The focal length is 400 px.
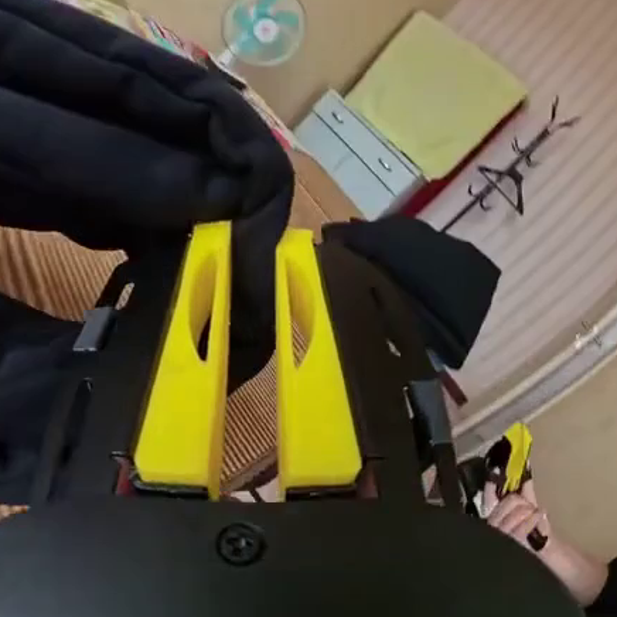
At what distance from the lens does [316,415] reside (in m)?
0.08

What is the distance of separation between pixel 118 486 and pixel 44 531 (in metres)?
0.01

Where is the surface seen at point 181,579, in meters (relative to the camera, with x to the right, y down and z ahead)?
(-0.016, 0.038, 0.047)

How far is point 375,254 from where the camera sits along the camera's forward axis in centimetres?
89.7

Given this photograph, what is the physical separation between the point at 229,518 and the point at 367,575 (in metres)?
0.02

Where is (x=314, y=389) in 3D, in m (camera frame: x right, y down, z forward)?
(0.001, 0.016, 0.080)

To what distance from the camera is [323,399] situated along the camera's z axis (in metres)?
0.08

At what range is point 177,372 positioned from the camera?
7.8cm

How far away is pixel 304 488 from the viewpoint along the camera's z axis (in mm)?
68

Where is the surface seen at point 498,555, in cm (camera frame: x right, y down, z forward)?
(3.0, 3.9, 5.4)

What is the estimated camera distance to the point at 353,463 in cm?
7.0

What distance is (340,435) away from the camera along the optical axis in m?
0.07

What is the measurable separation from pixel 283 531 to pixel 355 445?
2.3cm

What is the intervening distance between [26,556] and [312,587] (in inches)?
1.59

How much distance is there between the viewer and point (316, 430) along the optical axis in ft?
0.24

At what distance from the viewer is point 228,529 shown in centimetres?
5.4
